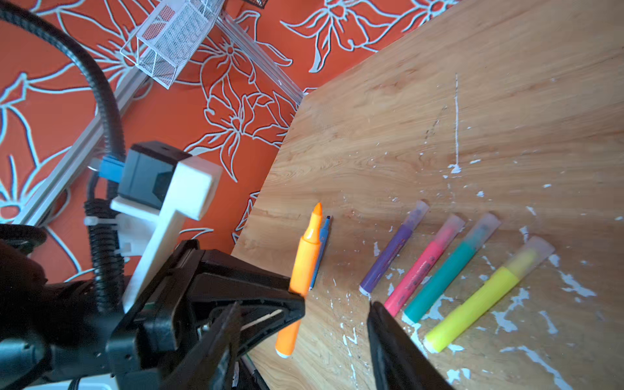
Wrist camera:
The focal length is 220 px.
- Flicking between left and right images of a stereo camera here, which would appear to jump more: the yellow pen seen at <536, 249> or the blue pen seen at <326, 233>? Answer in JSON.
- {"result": "the yellow pen"}
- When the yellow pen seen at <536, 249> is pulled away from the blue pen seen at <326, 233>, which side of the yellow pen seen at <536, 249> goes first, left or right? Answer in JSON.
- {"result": "right"}
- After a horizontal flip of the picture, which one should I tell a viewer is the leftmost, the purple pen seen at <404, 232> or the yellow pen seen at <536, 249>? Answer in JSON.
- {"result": "the yellow pen"}
